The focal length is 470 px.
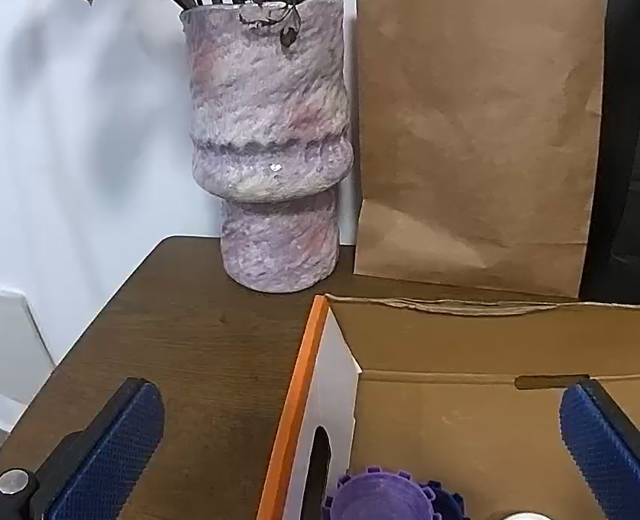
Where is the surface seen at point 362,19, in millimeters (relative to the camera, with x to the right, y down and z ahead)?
(31, -194, 343)

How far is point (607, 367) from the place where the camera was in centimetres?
28.3

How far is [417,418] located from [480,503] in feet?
0.235

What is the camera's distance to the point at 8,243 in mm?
616

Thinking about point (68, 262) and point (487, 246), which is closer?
point (487, 246)

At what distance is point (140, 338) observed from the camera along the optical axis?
36.0 centimetres

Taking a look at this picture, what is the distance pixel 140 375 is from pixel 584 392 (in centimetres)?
30.7

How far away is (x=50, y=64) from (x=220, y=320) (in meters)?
0.371

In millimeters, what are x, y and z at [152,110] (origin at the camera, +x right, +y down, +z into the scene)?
(-179, -156, 458)

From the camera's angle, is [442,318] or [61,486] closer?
[61,486]

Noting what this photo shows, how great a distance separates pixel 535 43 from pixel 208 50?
24.1 centimetres

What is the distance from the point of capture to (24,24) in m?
0.430

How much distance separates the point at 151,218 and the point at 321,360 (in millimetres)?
356

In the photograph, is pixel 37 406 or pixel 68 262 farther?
pixel 68 262

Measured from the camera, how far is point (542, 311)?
10.50 inches

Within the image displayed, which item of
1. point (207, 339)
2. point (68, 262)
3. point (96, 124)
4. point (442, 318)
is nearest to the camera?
point (442, 318)

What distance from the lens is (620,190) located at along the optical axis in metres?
0.303

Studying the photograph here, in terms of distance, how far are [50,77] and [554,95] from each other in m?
0.529

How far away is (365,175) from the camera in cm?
40.2

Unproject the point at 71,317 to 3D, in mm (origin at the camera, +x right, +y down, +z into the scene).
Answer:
(-392, 92, 664)

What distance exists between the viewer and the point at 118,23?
41.6 cm

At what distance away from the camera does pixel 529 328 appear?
27.5 cm

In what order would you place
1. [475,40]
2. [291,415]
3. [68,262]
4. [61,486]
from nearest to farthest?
[61,486]
[291,415]
[475,40]
[68,262]
